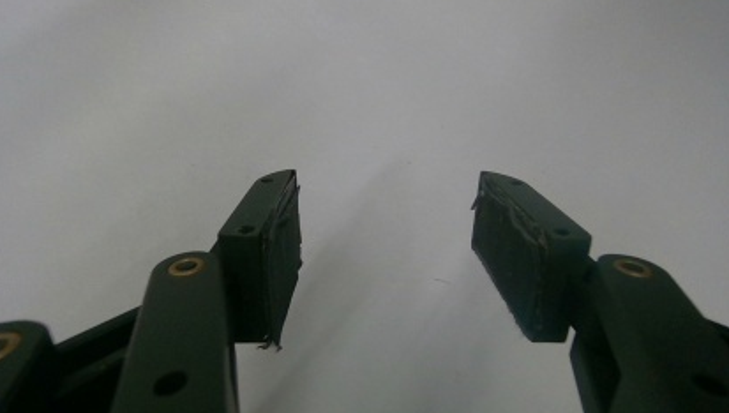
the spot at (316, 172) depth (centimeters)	15
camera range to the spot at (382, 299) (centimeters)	14
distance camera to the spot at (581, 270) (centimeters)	7
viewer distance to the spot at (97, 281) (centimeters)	13
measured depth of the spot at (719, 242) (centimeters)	16
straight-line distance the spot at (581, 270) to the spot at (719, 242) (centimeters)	13
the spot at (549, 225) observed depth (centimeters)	8
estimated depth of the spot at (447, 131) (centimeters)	16
